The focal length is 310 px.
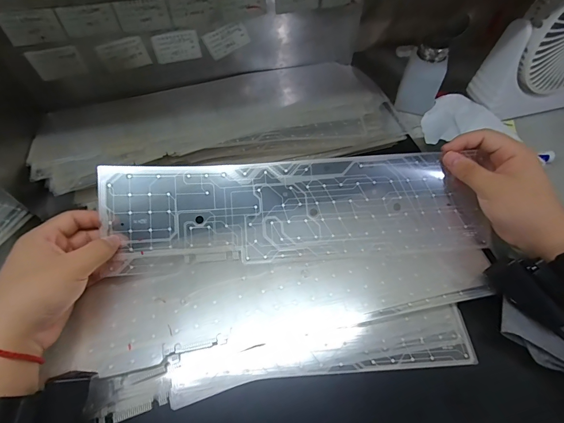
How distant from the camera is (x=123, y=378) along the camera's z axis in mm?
287

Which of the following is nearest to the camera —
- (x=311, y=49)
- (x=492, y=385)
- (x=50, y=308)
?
(x=50, y=308)

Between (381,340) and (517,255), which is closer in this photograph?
(381,340)

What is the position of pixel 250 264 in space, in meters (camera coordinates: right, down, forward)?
(-0.034, 0.057, 0.338)

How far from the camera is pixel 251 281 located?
0.33 metres

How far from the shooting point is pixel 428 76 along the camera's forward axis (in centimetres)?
45.2

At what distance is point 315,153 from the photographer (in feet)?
1.40

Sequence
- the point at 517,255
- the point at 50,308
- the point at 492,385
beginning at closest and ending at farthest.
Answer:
the point at 50,308 < the point at 492,385 < the point at 517,255

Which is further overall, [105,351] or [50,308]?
[105,351]

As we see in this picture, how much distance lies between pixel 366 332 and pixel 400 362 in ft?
0.13

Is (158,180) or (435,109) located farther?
(435,109)

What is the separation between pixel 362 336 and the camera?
30.7 centimetres

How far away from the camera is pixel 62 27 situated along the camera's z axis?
0.38 meters

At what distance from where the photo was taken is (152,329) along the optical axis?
0.30 metres

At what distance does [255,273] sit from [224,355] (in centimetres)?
8.4

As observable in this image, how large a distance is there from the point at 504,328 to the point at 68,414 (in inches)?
15.05

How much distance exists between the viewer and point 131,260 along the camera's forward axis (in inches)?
12.70

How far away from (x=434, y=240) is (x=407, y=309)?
0.280 feet

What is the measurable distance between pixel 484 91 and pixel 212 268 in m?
0.46

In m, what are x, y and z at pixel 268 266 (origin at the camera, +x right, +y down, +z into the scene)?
(-0.015, 0.059, 0.337)

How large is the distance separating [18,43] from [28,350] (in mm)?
364

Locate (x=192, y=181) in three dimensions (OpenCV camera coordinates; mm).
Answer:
(-99, -33, 346)

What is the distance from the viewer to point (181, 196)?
1.121ft
